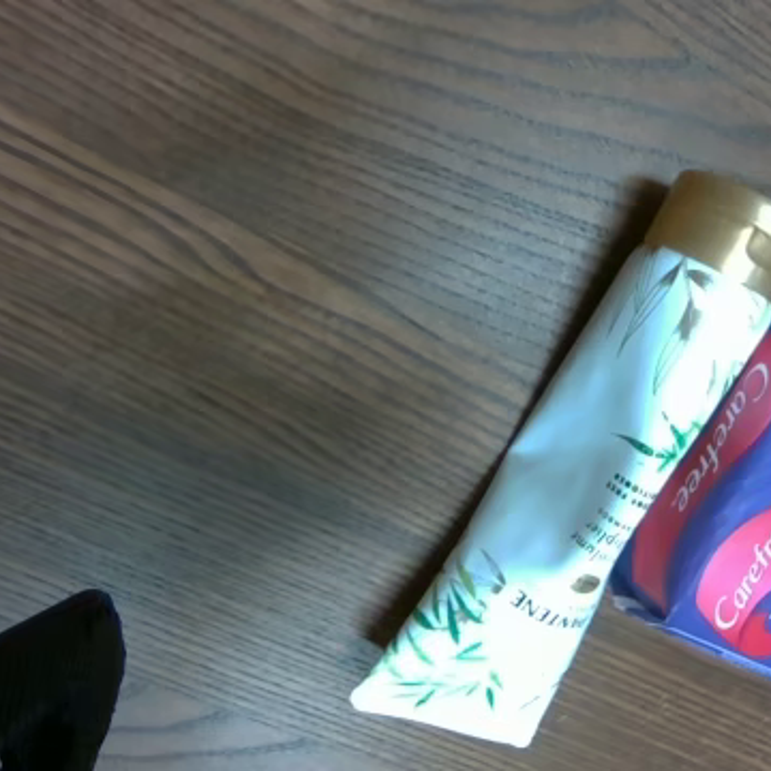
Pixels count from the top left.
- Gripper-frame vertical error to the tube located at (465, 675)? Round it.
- 5 in down
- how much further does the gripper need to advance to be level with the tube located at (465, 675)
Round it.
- 4 in
